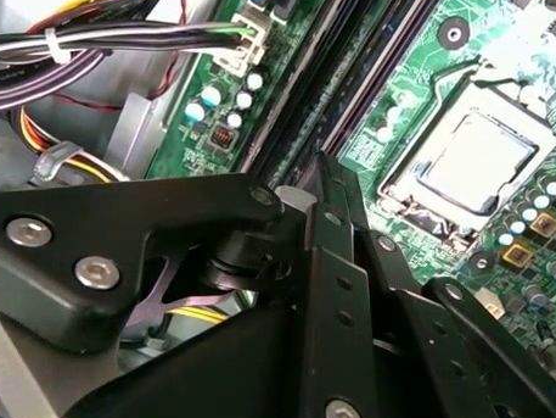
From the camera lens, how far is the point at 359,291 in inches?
3.63

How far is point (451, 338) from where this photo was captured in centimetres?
9.1

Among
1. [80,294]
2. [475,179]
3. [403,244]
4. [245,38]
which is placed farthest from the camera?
[403,244]

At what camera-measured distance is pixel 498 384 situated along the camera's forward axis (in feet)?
0.32

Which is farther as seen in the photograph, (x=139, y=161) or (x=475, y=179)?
(x=139, y=161)

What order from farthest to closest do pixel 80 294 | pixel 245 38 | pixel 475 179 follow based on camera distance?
pixel 475 179 → pixel 245 38 → pixel 80 294

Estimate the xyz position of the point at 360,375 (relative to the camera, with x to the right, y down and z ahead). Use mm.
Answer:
(12, 25, 71)

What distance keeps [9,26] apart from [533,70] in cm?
21.9

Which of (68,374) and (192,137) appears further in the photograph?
(192,137)

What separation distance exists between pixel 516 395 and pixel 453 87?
0.423ft

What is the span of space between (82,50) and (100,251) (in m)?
0.10

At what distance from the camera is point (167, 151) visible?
0.703ft

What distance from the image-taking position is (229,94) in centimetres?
19.7

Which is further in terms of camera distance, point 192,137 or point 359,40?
point 192,137

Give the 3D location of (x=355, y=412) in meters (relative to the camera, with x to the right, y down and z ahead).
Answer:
(0.011, 0.027, 0.064)

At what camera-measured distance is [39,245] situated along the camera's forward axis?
0.238 ft

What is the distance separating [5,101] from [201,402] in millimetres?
127

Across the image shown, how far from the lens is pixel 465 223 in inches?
8.26

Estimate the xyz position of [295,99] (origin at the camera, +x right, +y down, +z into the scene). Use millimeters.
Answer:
(7, -43, 188)

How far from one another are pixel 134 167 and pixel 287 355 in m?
0.17

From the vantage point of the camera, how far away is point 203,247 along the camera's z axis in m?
0.11

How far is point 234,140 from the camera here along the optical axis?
0.657ft

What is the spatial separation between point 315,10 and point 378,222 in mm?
95
